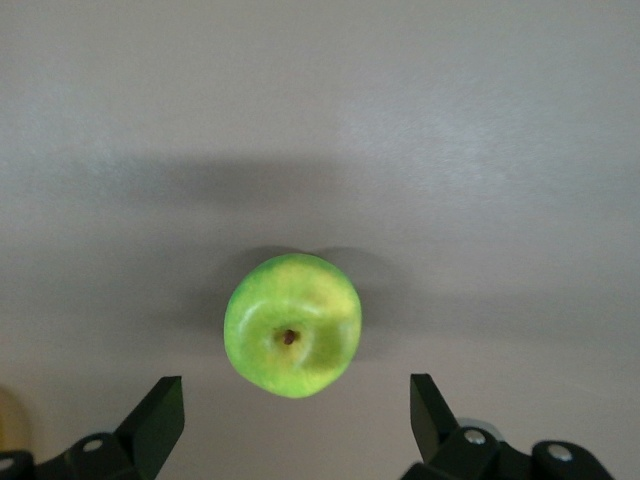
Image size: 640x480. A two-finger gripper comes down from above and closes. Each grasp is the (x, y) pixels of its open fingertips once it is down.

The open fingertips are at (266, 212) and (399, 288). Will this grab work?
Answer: No

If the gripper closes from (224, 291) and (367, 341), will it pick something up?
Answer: Yes

